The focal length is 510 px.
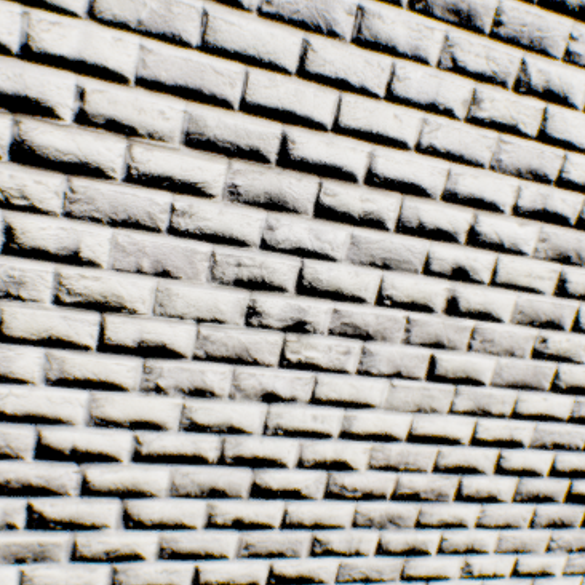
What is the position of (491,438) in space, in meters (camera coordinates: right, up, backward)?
(0.71, -0.52, -1.87)

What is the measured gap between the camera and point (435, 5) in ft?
4.36

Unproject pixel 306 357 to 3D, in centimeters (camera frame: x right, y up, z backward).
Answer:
(4, -19, -158)

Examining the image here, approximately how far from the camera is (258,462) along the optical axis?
165 centimetres

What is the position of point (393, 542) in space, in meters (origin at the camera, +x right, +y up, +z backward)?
(0.37, -0.90, -1.91)

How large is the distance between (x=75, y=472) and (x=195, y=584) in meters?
0.59

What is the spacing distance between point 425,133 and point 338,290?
0.52m

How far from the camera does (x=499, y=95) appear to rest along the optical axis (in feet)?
4.78

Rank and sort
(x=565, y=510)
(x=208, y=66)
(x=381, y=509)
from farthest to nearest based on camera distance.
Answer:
(x=565, y=510) > (x=381, y=509) > (x=208, y=66)

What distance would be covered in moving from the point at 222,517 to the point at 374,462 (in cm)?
53

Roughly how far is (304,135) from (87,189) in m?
0.58

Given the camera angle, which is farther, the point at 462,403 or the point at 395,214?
the point at 462,403

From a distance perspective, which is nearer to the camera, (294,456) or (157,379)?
(157,379)

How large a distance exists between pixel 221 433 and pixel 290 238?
636mm

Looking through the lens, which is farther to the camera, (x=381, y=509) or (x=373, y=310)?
(x=381, y=509)

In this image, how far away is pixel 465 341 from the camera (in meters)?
1.71

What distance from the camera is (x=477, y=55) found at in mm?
1401

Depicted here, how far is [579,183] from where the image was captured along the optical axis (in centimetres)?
162

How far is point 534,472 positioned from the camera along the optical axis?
1980mm

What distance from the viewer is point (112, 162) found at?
1260 millimetres

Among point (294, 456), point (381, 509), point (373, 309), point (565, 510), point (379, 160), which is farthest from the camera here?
point (565, 510)

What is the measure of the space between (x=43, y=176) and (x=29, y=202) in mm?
73

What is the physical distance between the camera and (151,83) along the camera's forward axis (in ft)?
4.01
